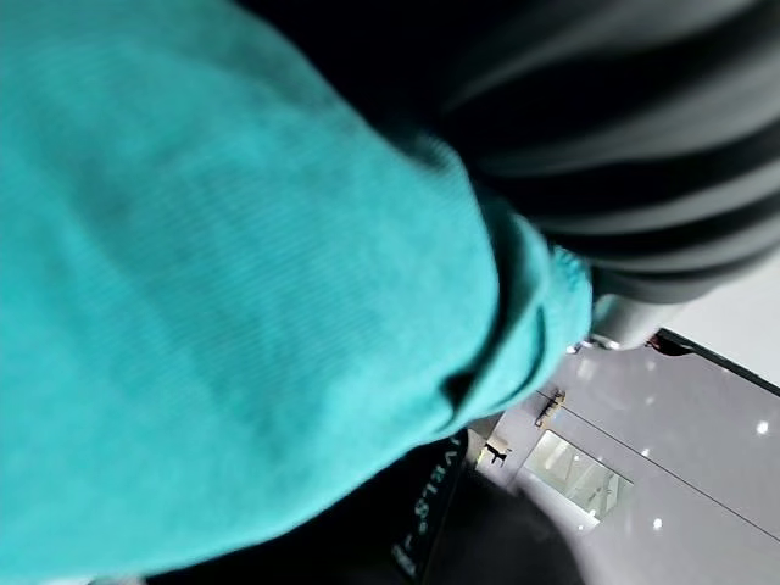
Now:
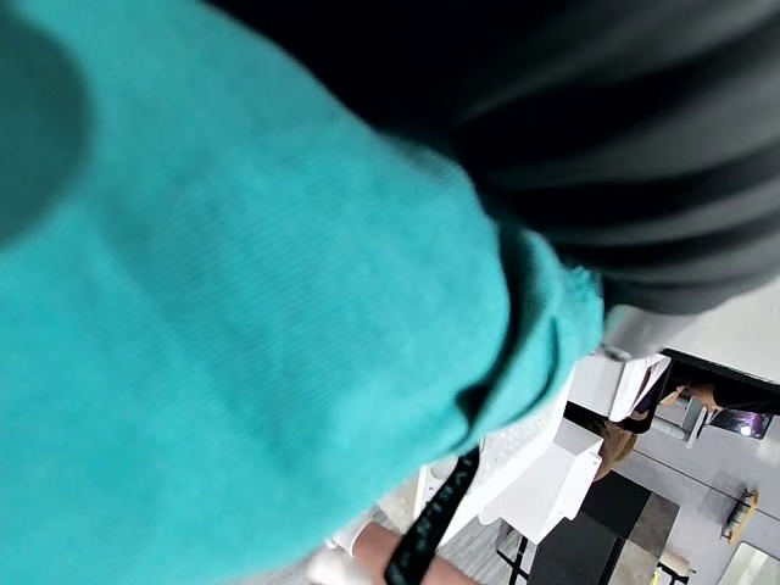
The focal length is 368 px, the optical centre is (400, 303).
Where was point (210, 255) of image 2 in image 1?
moved
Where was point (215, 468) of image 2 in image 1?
moved
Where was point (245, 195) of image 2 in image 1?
moved
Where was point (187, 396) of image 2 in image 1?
moved
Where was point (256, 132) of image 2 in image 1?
moved
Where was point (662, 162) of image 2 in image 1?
moved
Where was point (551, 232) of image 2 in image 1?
on the gripper
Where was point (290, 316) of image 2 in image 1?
moved
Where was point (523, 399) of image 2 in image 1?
on the gripper
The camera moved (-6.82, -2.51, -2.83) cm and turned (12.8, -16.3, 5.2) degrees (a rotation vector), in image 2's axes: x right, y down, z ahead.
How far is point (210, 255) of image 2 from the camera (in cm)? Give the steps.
In image 1: it moved, so can't triangulate
Depth by eye ≈ 4.7 cm
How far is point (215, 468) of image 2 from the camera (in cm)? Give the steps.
In image 1: it moved, so can't triangulate
Depth by eye ≈ 5.4 cm
